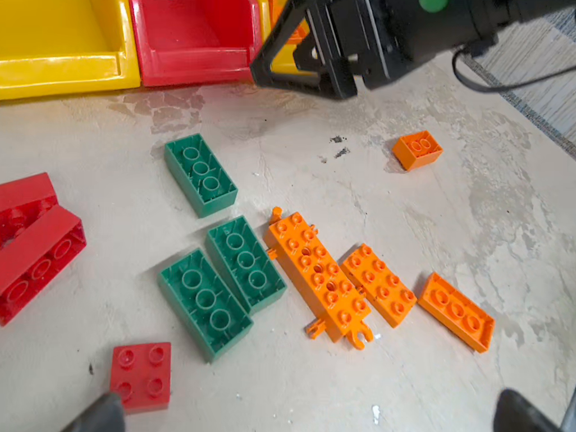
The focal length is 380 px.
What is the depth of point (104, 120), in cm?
33.1
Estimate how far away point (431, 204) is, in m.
0.409
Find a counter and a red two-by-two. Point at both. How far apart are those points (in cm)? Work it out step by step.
Counter: pixel (461, 215), depth ≈ 41.4 cm
Red two-by-two: pixel (140, 375), depth ≈ 21.5 cm
Difference in the image plane ≈ 27.4 cm
Depth difference = 41.4 − 21.5 = 19.9 cm
Distance = √(difference in the image plane² + depth difference²) = √(27.4² + 19.9²) = 33.9 cm
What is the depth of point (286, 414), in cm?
24.5
